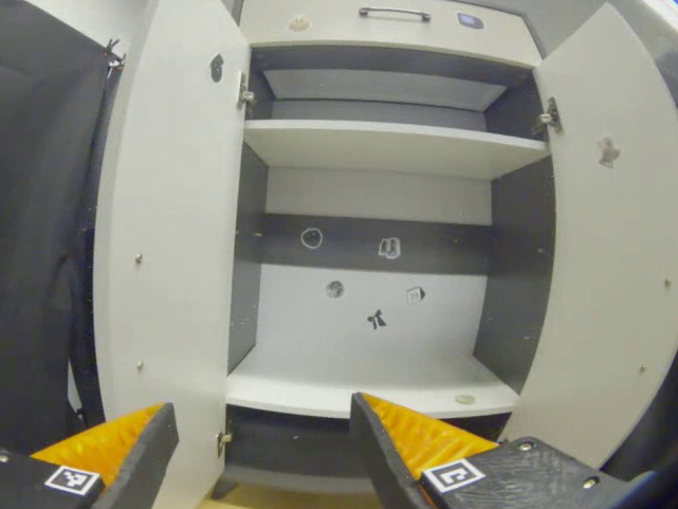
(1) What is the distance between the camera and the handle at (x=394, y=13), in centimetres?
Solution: 42.9 centimeters.
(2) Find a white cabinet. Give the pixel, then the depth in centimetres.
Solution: (x=388, y=150), 56.3 centimeters
